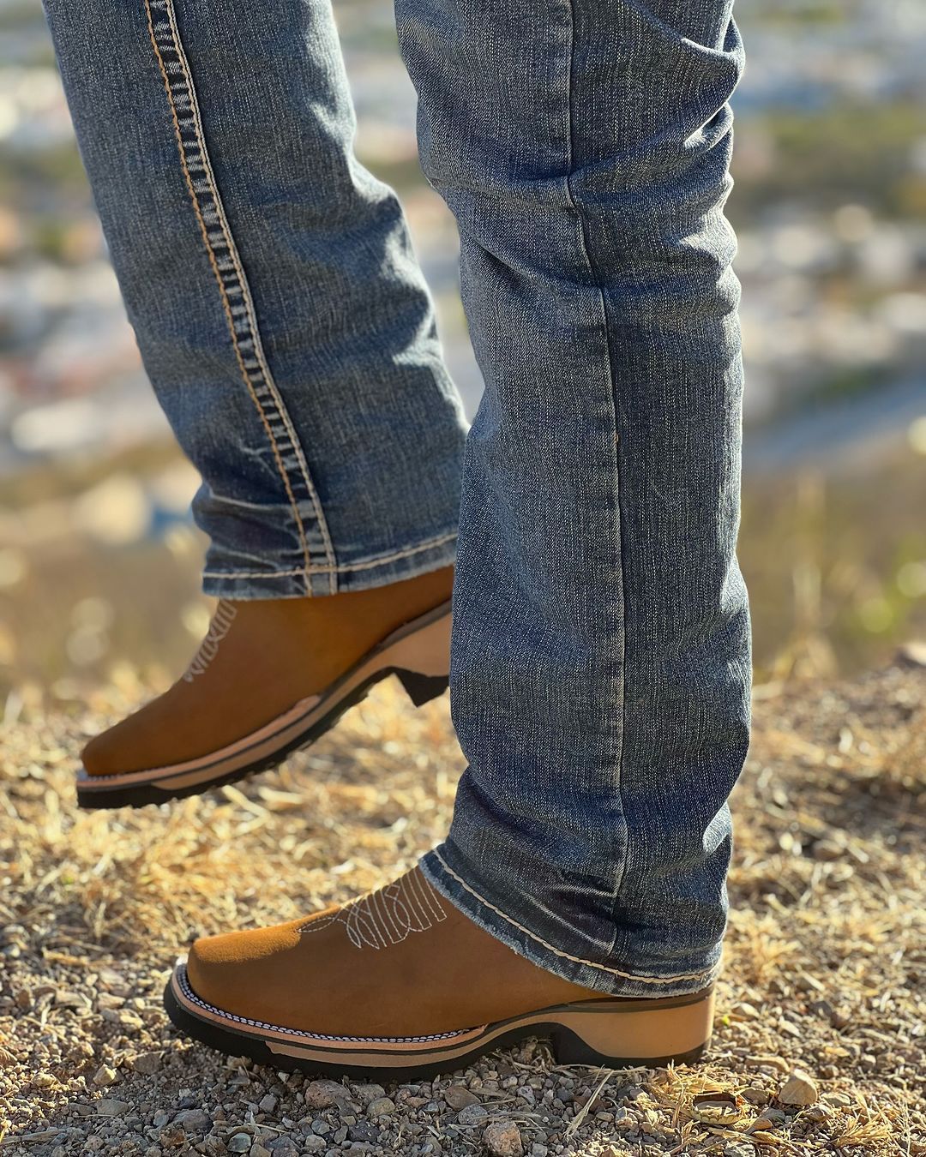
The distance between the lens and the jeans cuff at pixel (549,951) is 104.3 cm.
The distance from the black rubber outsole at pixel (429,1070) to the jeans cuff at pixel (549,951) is 9.6 cm.
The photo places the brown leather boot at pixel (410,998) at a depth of 105.2 cm.
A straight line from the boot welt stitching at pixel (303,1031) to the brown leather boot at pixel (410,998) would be 6.2 cm long.
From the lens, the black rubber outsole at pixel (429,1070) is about 106.4 cm away.
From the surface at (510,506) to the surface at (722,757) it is 17.2 cm.
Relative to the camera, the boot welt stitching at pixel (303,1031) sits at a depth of 105.6 cm.
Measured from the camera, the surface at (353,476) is 116.0 cm away.
